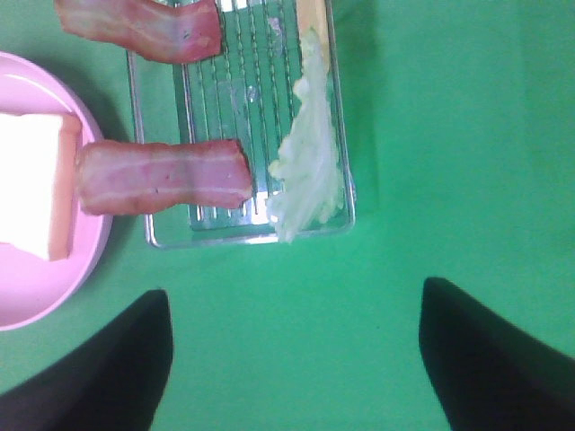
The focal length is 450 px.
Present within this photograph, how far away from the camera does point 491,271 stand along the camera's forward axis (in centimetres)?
29.1

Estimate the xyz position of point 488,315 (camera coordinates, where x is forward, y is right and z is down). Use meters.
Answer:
(0.096, 0.043, 0.025)

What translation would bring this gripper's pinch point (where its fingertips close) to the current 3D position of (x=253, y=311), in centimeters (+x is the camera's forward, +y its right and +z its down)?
(20.6, -2.4, 5.0)

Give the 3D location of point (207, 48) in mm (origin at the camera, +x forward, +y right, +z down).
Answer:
(324, -57, -109)

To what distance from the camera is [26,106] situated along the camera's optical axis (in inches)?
13.96

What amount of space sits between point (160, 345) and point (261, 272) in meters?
0.216

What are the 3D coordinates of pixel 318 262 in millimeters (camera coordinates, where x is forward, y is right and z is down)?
(315, 22, 45)

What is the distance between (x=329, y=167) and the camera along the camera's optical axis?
248 millimetres

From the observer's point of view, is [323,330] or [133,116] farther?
[133,116]

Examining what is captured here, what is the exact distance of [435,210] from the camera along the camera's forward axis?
298 mm

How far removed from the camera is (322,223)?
28.8 centimetres

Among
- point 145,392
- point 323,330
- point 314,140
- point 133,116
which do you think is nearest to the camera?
point 145,392

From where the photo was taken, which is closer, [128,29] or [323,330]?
[128,29]

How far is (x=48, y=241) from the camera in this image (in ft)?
1.094

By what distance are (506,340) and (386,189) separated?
223 mm

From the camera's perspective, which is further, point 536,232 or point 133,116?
point 133,116

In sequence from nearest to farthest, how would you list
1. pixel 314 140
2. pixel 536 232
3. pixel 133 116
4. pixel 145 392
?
pixel 145 392 → pixel 314 140 → pixel 536 232 → pixel 133 116

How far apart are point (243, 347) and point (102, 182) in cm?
15.6

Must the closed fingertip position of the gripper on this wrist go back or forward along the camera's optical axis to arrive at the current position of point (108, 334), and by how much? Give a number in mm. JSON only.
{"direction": "back", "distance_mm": 28}

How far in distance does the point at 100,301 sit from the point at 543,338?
1.033ft

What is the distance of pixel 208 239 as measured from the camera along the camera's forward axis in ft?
1.091

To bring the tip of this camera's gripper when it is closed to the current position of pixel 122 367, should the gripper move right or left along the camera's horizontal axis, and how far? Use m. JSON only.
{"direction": "left", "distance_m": 0.032}

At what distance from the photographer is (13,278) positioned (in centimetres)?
36.5

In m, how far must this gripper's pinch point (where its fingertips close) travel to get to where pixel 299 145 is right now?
0.108

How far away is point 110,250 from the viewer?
35.1cm

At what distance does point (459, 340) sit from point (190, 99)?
0.282m

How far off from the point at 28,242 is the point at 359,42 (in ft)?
0.910
